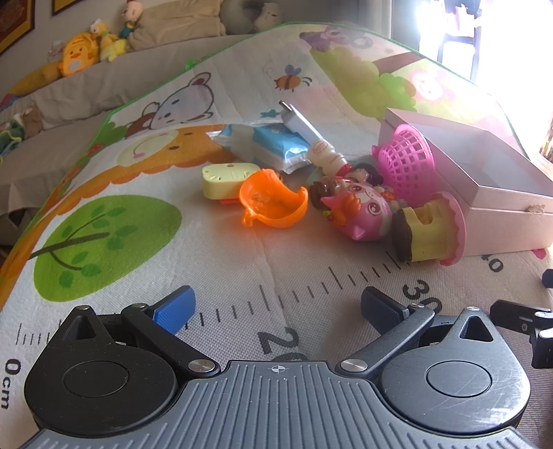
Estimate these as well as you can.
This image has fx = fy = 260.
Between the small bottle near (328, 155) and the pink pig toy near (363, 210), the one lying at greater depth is the small bottle.
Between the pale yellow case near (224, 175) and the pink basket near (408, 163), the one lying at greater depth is the pale yellow case.
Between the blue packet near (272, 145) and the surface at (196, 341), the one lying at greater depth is the blue packet near (272, 145).
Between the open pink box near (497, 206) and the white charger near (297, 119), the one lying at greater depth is the white charger.
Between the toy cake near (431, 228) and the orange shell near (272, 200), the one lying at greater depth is the orange shell.
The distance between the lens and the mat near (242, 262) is 0.18m.
